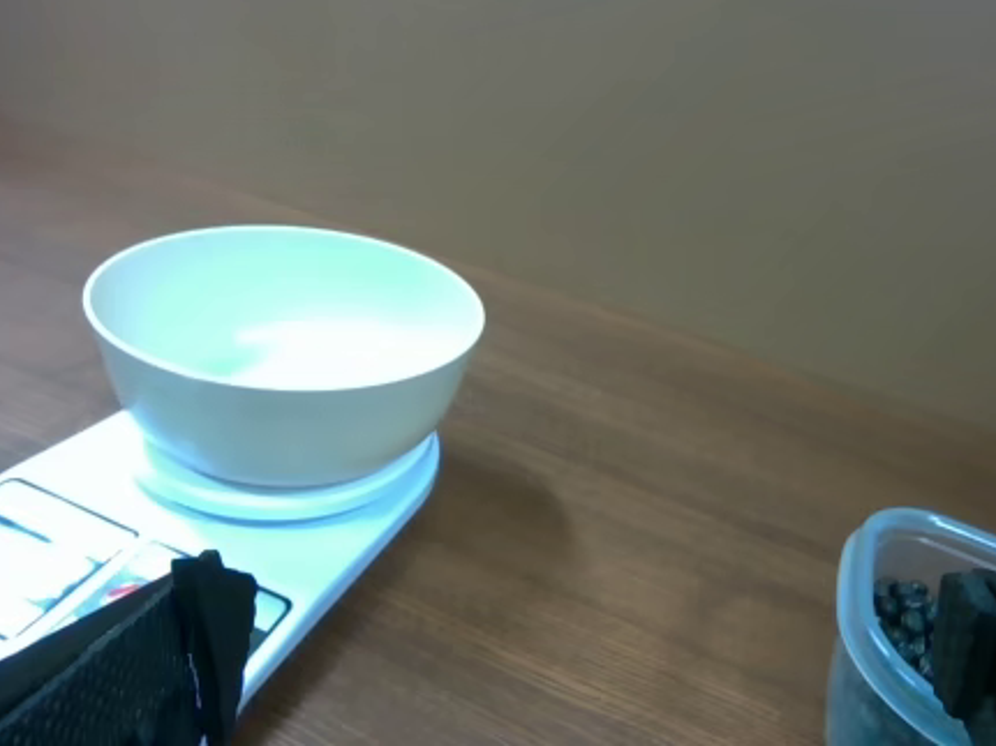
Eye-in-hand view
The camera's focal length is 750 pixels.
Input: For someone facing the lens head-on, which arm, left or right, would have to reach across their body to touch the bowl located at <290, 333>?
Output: Left.
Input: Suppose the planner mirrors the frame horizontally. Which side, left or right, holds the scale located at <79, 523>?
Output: Right.
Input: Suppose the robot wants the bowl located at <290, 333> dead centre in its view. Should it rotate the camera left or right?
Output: Left.
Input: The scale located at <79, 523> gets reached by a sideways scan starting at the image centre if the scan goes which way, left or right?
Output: Left.
